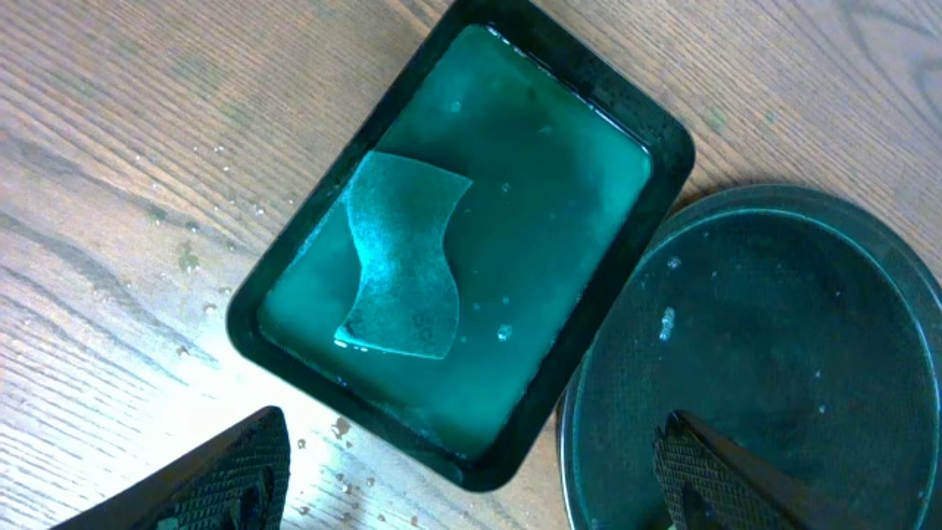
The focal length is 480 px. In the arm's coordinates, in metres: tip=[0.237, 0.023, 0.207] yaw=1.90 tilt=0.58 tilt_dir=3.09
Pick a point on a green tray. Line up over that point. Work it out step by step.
Green tray: pixel (353, 401)
Where the gripper would land: (389, 345)
Offset right in the image ≈ -0.020 m
Offset up in the image ≈ -0.032 m
Image right, in the arm's axes = (cos(yaw), sin(yaw)) = (cos(1.90), sin(1.90)) = (-0.323, 0.946)
Image up, in the arm's axes = (-sin(yaw), cos(yaw)) = (-0.946, -0.323)
Move = offset right · image right + offset up · image up = -0.020 · (-0.323, 0.946) + (-0.032) · (-0.946, -0.323) = (0.037, -0.009) m
Target = tip + move = (0.237, 0.023) + (0.037, -0.009) = (0.274, 0.014) m
Length of the move = √(0.037² + (-0.009)²) = 0.038 m
Already lined up (within 0.02 m)? 0.038 ≥ 0.02, so no
